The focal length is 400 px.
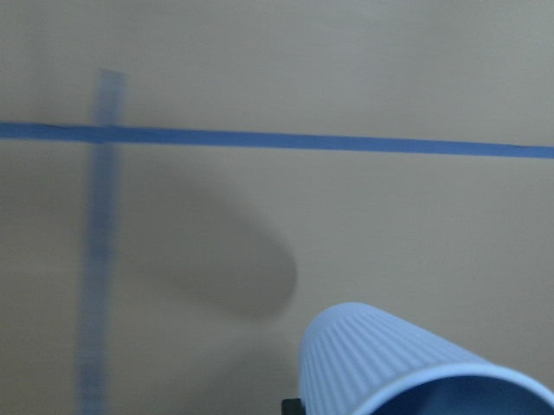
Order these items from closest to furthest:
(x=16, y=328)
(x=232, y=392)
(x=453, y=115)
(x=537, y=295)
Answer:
(x=16, y=328) < (x=232, y=392) < (x=453, y=115) < (x=537, y=295)

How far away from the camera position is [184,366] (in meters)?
0.25

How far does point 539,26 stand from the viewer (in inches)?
12.50

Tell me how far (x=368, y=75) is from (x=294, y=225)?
117mm

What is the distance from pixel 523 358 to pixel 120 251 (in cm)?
31.3

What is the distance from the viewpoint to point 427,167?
0.29m

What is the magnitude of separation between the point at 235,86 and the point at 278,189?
0.07 m

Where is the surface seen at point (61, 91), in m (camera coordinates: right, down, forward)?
(-0.125, -0.068, 0.232)

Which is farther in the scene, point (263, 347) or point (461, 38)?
point (461, 38)

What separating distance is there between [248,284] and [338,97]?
0.460 ft

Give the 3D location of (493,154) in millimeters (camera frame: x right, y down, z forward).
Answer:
(166, -43, 309)

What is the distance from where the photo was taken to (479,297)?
0.31 m

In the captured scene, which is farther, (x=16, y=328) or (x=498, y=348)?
(x=498, y=348)

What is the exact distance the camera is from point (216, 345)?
256 mm

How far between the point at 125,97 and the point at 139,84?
0.039ft

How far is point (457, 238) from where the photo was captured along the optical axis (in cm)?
30.1

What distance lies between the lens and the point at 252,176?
260 mm

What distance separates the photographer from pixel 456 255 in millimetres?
301

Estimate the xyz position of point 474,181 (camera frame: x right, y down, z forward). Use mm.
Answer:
(149, -21, 304)

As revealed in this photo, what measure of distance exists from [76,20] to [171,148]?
0.09m

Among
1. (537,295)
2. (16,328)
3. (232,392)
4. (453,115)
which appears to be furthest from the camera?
(537,295)

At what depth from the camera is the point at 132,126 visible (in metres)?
0.24

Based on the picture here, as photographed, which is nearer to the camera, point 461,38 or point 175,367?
point 175,367
